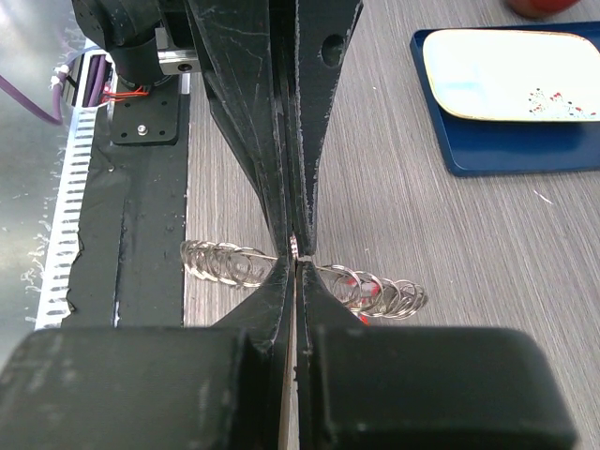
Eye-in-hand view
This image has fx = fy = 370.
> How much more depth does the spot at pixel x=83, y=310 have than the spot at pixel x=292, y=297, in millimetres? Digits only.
219
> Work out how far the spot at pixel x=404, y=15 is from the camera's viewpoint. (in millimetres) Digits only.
481
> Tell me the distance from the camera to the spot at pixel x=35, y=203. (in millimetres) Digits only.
359
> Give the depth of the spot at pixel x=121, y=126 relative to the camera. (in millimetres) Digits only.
391
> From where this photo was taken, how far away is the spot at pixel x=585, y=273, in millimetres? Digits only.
352
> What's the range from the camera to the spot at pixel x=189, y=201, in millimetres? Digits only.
367
